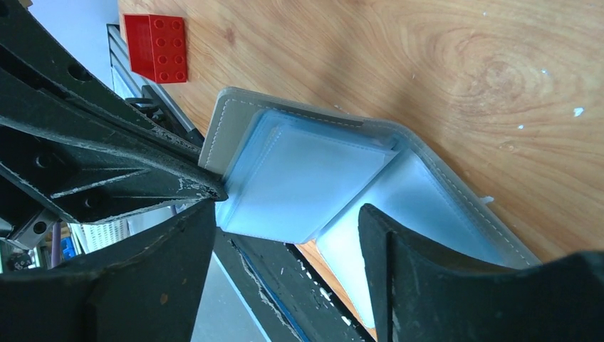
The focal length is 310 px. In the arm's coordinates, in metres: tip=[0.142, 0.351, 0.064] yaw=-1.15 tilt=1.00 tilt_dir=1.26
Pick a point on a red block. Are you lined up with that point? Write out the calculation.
Red block: pixel (154, 31)
Going straight down, the gripper lands at: (303, 200)
Offset right in the image ≈ -0.219 m
Offset up in the image ≈ 0.106 m
Image right, in the arm's axes = (cos(yaw), sin(yaw)) = (cos(-1.15), sin(-1.15)) = (0.408, -0.913)
Image up, in the arm's axes = (-sin(yaw), cos(yaw)) = (0.913, 0.408)
Move = offset right × image right + offset up × image up = -0.219 × (0.408, -0.913) + 0.106 × (0.913, 0.408) = (0.007, 0.243) m
Goal = tip + move = (0.142, 0.351) + (0.007, 0.243) = (0.149, 0.594) m
Length of the move = √(0.007² + 0.243²) = 0.243 m
Lined up (within 0.02 m)? 0.243 ≥ 0.02, so no
